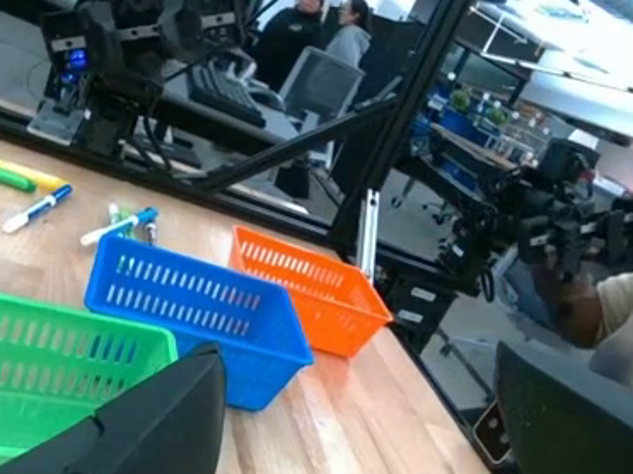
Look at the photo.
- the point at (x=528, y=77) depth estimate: 413.1 centimetres
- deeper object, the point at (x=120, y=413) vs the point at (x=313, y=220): The point at (x=313, y=220)
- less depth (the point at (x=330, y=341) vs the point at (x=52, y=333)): The point at (x=52, y=333)
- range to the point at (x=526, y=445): 9.5 centimetres
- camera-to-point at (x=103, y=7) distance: 50.9 centimetres
